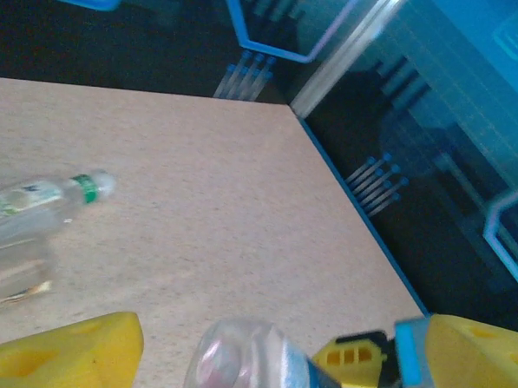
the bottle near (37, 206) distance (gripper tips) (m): 0.40
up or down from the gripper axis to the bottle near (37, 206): down
